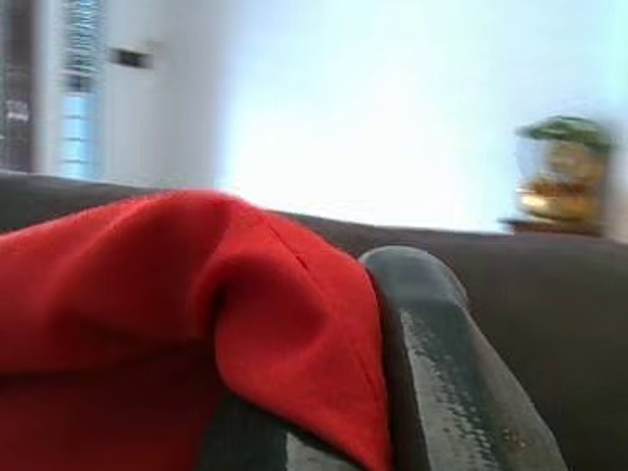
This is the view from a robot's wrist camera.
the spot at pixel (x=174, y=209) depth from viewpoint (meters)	0.066
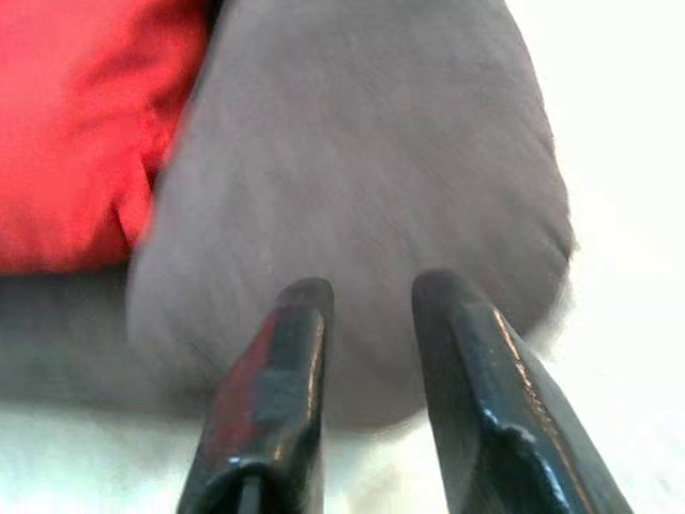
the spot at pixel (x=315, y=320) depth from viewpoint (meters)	0.073
